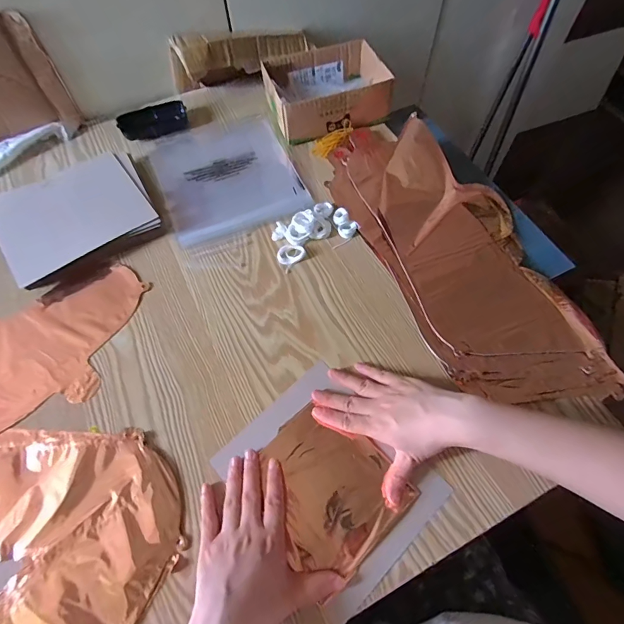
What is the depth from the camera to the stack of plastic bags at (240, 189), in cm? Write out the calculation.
Opposite edges: (165, 205), (292, 163)
Real size parallel to the image plane ≈ 20.8 cm
Size in pixels = √((292 - 165)² + (205 - 163)²) = 134 px
Focal length ≈ 380 px
Distance = focal length × real size / size in pixels = 380 × 20.8 / 134 = 59.0 cm
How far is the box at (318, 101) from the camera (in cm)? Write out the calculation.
Opposite edges: (268, 103), (392, 73)
Real size parallel to the image plane ≈ 20.7 cm
Size in pixels = √((392 - 268)² + (103 - 73)²) = 128 px
Distance = focal length × real size / size in pixels = 380 × 20.7 / 128 = 61.5 cm
